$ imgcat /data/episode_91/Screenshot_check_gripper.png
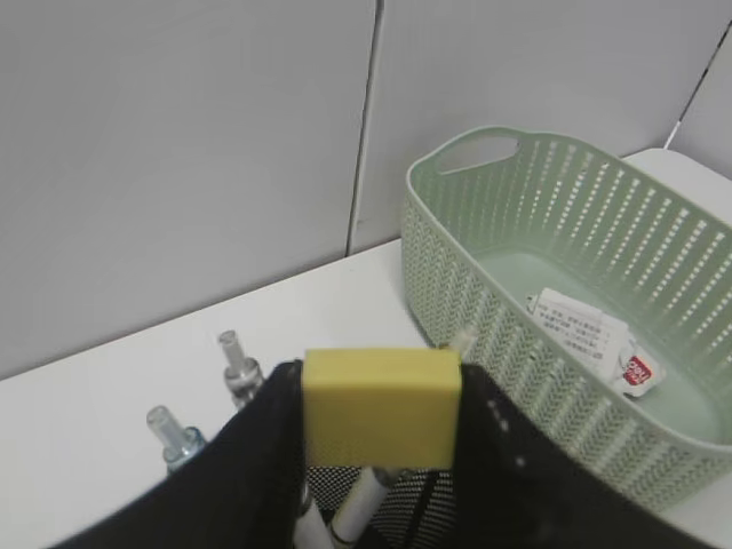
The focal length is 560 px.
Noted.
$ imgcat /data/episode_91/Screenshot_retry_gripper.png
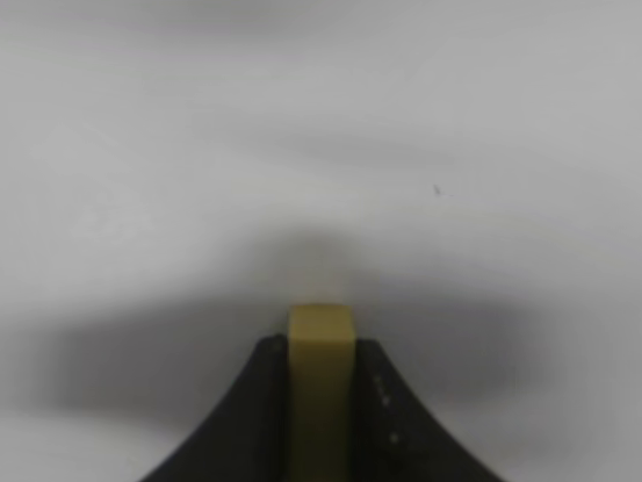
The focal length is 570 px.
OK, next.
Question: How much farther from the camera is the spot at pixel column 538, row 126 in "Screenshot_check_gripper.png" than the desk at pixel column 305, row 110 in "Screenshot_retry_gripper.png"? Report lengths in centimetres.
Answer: 31.7 centimetres

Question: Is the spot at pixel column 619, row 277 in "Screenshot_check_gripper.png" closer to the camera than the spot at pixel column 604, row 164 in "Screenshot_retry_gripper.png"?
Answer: nope

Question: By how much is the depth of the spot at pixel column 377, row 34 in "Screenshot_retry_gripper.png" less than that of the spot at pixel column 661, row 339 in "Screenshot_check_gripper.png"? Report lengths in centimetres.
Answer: 23.6 centimetres

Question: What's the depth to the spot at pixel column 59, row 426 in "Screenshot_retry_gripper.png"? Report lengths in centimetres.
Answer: 12.3 centimetres

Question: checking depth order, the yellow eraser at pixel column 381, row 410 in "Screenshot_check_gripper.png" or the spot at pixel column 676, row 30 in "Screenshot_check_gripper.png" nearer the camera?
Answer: the yellow eraser at pixel column 381, row 410 in "Screenshot_check_gripper.png"

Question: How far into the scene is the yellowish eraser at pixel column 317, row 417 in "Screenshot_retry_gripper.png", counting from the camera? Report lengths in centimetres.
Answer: 10.7 centimetres

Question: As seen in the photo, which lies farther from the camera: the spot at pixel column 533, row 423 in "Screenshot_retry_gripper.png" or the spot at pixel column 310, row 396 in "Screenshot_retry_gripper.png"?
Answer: the spot at pixel column 533, row 423 in "Screenshot_retry_gripper.png"

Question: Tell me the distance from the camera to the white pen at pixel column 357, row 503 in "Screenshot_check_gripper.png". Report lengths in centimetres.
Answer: 18.4 centimetres

